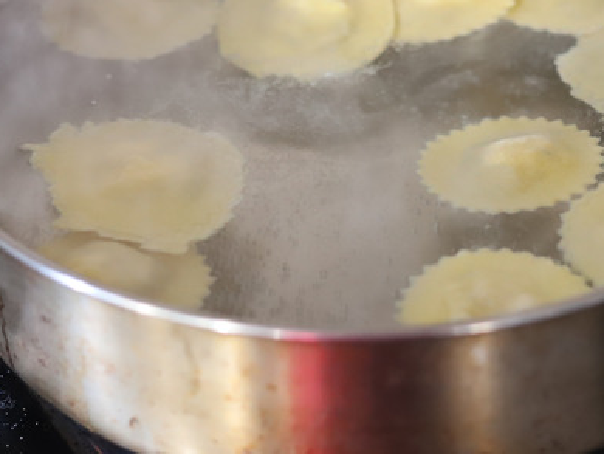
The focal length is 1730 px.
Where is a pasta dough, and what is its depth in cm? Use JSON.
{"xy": [141, 180], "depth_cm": 57.1}
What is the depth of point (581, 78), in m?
0.621
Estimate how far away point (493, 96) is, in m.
0.617
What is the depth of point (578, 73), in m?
0.624
